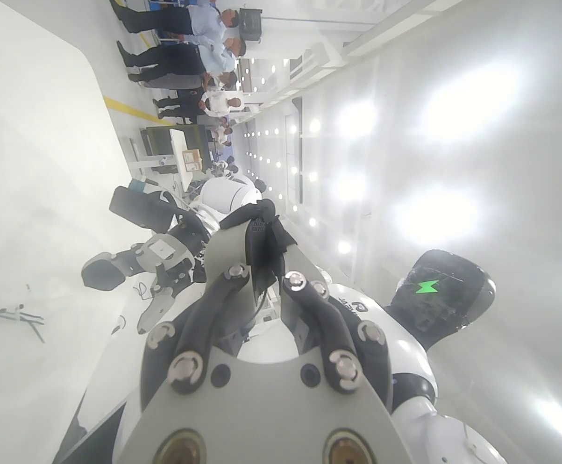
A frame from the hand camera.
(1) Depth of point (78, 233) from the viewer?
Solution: 0.40 m.
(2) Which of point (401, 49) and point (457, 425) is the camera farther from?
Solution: Point (401, 49).
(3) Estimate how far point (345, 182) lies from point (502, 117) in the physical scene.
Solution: 2.52 m.
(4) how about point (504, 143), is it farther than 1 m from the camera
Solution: Yes.
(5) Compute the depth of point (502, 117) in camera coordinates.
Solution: 2.70 m.
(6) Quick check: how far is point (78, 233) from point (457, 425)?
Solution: 0.76 m.
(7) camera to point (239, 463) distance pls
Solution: 0.04 m.
